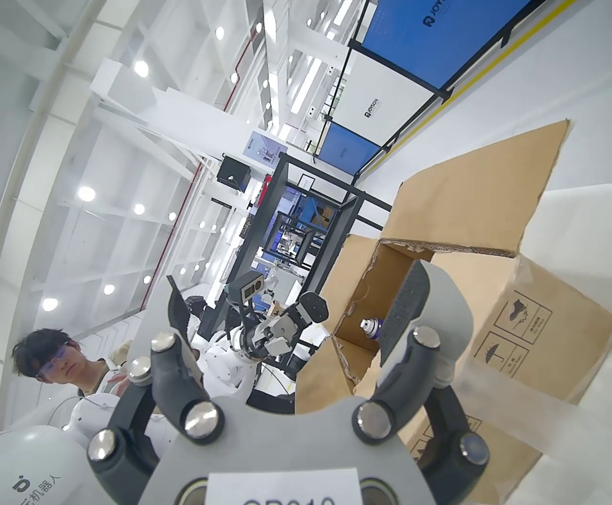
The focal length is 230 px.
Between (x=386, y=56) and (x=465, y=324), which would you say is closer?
(x=465, y=324)

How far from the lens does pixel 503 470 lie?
0.192m

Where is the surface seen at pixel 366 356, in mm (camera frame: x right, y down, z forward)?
(128, 202, 449)

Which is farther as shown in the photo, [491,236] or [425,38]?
[425,38]

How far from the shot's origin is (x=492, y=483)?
0.193 meters

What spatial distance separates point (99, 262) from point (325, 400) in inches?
207.65

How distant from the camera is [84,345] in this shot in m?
3.917

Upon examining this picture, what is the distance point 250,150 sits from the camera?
12.379 feet

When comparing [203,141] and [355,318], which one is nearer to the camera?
[355,318]

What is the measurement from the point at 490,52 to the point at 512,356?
2842mm

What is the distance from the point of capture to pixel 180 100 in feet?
11.753

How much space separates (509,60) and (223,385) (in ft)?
8.577

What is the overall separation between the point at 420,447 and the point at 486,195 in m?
0.246

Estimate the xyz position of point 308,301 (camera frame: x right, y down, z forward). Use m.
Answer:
(0.013, 0.087, 0.404)

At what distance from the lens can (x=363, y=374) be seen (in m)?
0.377

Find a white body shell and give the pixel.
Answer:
(34,458)

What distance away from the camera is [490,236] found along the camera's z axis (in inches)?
8.20

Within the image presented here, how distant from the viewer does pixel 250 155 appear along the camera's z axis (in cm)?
378.6
